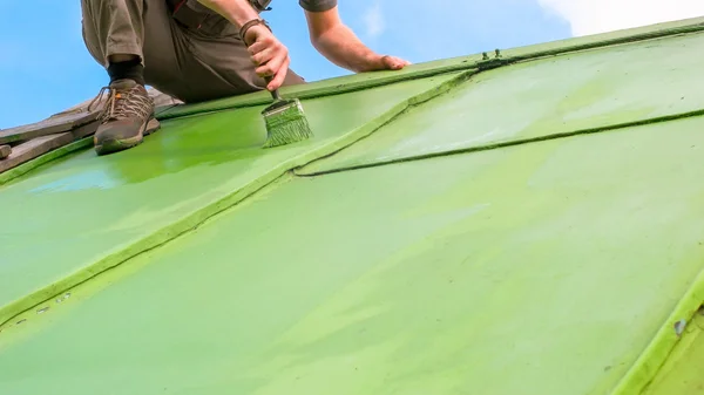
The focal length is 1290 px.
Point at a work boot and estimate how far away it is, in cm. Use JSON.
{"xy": [124, 117], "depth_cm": 342.8}
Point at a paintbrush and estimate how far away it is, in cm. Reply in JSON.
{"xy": [285, 121], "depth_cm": 288.5}
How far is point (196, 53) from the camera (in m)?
3.912
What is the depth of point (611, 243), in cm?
203.0
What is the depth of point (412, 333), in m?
1.958
